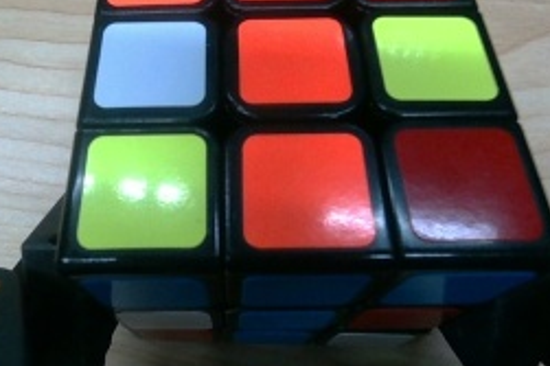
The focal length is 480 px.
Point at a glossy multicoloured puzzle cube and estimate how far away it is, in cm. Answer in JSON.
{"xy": [307, 202], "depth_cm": 5.1}
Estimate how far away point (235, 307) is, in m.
0.06
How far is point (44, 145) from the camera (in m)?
0.13
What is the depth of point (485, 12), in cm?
14.3
